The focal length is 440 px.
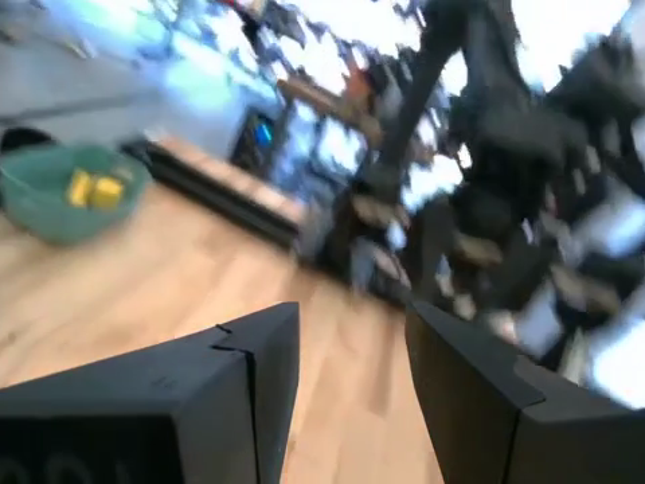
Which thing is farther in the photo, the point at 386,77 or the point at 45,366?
the point at 386,77

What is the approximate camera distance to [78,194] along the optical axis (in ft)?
1.71

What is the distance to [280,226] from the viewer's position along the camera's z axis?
703mm

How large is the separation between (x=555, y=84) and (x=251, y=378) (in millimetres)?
308

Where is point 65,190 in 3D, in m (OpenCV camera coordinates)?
(-0.327, -0.066, 0.544)

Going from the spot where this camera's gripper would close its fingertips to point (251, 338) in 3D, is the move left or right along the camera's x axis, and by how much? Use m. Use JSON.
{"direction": "left", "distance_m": 0.020}

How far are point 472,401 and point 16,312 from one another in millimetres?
429

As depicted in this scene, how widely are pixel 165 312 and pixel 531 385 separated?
44.4 centimetres

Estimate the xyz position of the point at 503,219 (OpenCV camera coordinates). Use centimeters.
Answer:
(11.3, -1.4, 27.4)

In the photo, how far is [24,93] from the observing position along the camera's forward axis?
2530 millimetres

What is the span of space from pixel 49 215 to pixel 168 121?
114.72 inches

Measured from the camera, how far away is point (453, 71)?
55.9 cm

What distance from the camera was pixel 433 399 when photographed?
0.288 ft

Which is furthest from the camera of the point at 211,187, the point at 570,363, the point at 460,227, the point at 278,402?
the point at 211,187

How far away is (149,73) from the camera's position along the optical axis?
3.77m

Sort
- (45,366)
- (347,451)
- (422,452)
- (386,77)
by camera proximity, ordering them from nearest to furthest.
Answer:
(45,366) < (347,451) < (422,452) < (386,77)

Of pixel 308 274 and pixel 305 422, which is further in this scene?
pixel 308 274

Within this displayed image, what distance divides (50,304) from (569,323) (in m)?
0.44

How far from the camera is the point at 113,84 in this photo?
10.589 ft

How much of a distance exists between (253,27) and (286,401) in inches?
180.06

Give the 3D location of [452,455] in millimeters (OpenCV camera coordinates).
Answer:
(24, 39, 80)

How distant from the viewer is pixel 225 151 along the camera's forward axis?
10.315 ft

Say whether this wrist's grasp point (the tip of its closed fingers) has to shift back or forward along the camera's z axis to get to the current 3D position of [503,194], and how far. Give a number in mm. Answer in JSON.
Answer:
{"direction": "forward", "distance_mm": 167}

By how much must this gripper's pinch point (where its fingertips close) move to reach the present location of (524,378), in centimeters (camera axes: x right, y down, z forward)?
(2.3, 0.0, -4.3)

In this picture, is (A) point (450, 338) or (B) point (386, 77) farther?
(B) point (386, 77)

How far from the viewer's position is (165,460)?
0.04 metres

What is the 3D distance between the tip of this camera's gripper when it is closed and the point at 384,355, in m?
0.48
